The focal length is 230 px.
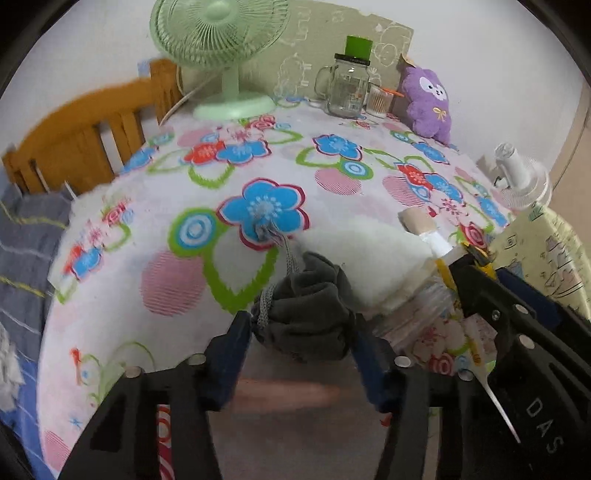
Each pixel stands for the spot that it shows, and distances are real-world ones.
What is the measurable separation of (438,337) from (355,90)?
0.440 metres

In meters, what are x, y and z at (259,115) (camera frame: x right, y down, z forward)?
(-0.072, -0.270, 0.363)

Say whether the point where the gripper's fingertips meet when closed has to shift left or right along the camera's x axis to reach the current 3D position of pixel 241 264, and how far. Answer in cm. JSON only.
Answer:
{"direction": "left", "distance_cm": 4.2}

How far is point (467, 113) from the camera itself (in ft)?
1.547

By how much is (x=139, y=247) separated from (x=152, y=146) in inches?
8.87

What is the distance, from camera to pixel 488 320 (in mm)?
73

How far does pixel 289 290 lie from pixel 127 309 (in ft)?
0.421

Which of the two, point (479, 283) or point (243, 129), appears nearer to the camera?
point (479, 283)

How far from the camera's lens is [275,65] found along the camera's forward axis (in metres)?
0.395

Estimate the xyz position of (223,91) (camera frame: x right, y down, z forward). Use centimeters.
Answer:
(-14.7, -33.0, 34.1)

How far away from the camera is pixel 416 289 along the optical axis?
0.417 feet

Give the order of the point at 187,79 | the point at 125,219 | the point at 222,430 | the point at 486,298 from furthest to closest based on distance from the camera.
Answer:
the point at 187,79 → the point at 125,219 → the point at 222,430 → the point at 486,298

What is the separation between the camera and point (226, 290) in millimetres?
155

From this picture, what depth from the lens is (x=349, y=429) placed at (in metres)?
0.106

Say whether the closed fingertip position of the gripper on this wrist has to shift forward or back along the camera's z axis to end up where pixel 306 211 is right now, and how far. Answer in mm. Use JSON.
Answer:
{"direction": "forward", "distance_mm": 80}

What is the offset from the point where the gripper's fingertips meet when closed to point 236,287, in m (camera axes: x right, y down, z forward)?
(-0.044, -0.014, 0.027)

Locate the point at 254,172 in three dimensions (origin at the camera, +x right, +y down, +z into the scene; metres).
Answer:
(-0.049, -0.097, 0.242)

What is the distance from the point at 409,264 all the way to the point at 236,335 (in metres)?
0.109

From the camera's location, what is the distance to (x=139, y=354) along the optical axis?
4.59 inches

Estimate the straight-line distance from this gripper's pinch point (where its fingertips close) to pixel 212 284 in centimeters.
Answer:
6.9

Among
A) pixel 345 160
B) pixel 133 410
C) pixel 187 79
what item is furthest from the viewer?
pixel 187 79

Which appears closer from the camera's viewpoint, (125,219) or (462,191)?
(125,219)

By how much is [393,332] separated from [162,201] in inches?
9.41

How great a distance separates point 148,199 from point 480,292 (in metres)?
0.289

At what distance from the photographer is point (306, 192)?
22.7 centimetres

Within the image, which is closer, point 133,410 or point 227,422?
point 133,410

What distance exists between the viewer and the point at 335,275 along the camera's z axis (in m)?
0.115
